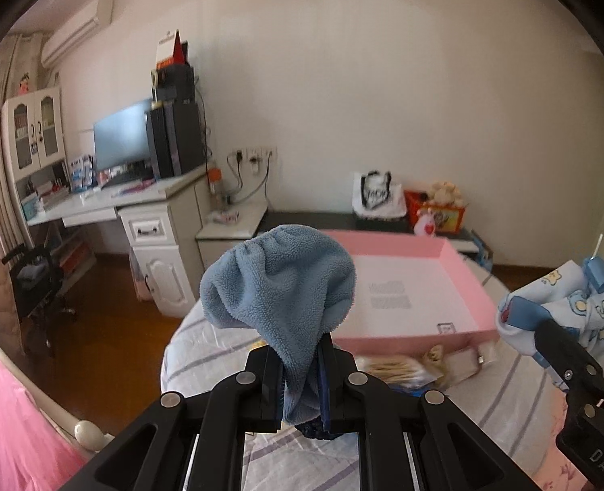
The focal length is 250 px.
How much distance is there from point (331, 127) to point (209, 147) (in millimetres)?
801

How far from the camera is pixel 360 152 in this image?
5.011ft

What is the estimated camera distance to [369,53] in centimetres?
120.3

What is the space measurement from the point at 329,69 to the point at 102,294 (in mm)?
2294

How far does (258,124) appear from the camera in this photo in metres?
1.465

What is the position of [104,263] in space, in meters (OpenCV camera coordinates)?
(-1.925, 0.128, 1.939)

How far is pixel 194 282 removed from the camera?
4.489ft

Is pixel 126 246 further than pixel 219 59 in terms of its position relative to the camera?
Yes

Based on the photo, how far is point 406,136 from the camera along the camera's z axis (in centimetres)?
145.0

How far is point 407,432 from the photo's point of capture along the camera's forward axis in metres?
0.060

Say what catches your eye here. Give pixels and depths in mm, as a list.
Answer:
- white desk (108, 202): 1090 mm
- striped table (297, 460): 172 mm
- fuzzy light-blue fleece cloth (277, 282): 94 mm
- open pink box (414, 294): 362 mm
- low shelf (337, 221): 1435 mm

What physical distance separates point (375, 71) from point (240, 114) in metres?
0.883

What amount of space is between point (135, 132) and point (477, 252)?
231.4 centimetres

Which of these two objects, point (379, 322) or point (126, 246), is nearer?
point (379, 322)

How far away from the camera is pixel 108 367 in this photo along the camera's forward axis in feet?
3.330

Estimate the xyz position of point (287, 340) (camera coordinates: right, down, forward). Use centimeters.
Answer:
(-0.5, 3.4, 8.7)

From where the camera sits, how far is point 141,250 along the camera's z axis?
1.258 meters

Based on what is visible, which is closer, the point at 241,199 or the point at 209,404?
the point at 209,404
